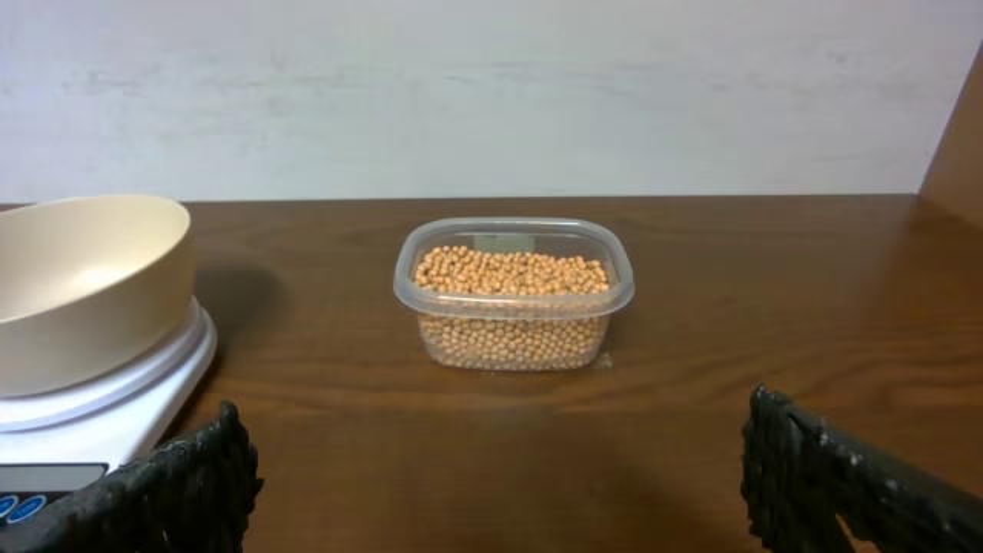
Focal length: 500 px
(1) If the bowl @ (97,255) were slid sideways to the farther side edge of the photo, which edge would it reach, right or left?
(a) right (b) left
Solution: a
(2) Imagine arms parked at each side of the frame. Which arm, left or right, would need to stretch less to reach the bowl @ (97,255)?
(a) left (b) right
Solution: a
